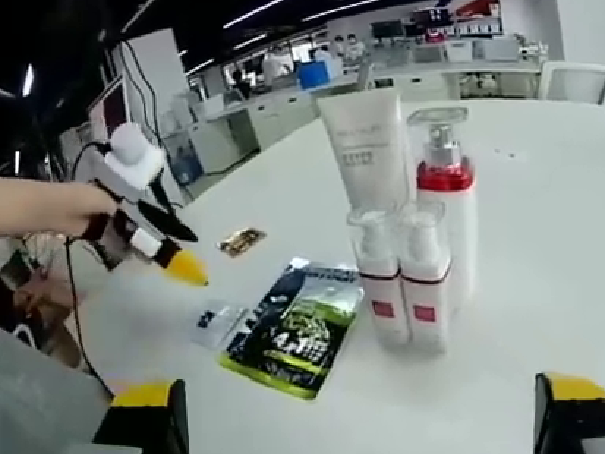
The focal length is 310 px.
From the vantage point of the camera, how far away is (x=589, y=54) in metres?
1.310

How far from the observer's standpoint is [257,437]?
20.0 cm

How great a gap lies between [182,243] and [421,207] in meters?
0.495

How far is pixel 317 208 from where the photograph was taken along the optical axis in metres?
0.498

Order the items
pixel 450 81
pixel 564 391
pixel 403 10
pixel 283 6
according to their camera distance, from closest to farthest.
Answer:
pixel 564 391 → pixel 450 81 → pixel 403 10 → pixel 283 6

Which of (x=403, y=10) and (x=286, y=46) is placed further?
(x=286, y=46)

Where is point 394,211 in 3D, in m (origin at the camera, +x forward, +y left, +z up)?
(0.181, -0.056, 0.010)

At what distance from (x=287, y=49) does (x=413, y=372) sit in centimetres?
603.1

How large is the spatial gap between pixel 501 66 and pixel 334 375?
2.614m

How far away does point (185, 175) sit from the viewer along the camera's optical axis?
12.966 feet

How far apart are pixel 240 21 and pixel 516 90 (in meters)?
4.771

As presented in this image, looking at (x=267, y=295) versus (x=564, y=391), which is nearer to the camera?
(x=564, y=391)

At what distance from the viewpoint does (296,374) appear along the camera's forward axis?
0.240 metres

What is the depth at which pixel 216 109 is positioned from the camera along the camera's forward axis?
3.703m

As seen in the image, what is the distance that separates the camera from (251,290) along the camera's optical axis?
36.7 centimetres

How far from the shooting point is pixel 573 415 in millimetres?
48

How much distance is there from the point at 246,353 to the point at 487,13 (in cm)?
573.4

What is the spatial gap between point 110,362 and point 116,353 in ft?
0.054

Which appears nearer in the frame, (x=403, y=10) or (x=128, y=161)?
(x=128, y=161)

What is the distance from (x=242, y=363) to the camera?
27.1 centimetres

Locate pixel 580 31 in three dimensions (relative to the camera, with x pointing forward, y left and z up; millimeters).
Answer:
(1249, -1997, 1600)

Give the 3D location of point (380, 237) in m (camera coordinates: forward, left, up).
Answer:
(0.180, -0.046, -0.006)

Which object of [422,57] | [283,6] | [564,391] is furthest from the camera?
[283,6]
